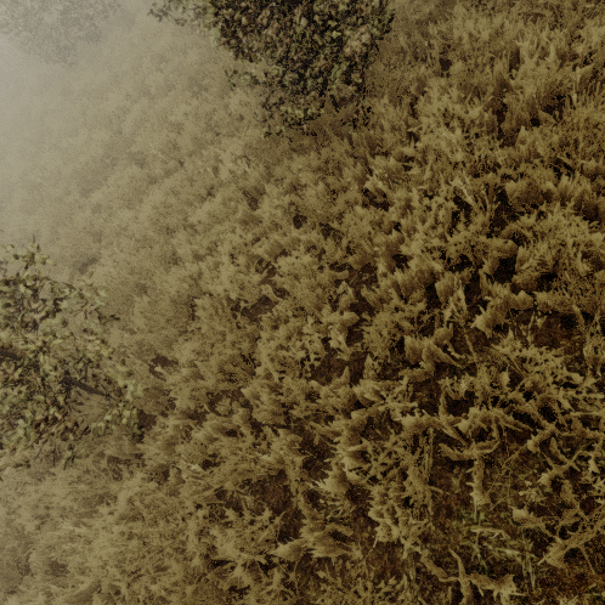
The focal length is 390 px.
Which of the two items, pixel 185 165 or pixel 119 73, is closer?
pixel 185 165

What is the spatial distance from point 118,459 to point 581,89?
6.53 meters

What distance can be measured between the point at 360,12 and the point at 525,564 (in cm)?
516

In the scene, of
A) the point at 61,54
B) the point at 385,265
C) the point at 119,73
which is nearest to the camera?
the point at 385,265

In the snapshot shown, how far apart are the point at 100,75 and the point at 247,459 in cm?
1232

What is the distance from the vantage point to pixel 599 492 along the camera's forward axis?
8.16 feet

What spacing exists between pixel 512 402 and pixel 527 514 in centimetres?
77

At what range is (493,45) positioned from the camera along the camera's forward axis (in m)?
4.37

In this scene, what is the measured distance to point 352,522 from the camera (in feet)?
10.4

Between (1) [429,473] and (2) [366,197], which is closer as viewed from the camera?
(1) [429,473]

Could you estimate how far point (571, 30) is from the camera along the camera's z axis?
3.97 metres

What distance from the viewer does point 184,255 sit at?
5.65 meters

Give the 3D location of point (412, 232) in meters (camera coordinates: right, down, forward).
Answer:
(1.12, -0.70, 3.88)

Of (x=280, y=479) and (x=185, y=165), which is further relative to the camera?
(x=185, y=165)

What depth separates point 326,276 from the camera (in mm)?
4225

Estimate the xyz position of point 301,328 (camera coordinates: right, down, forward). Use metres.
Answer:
(0.00, 0.28, 4.20)

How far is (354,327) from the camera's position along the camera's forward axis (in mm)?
4005

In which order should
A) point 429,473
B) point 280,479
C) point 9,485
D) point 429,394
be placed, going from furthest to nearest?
point 9,485
point 280,479
point 429,394
point 429,473

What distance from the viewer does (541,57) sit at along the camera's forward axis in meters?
4.14

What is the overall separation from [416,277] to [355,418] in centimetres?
133

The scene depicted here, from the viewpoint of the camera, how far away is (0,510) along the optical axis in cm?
465

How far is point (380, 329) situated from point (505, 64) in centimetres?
331

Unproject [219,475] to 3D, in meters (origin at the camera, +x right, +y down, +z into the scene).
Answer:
(-0.68, 1.42, 3.22)
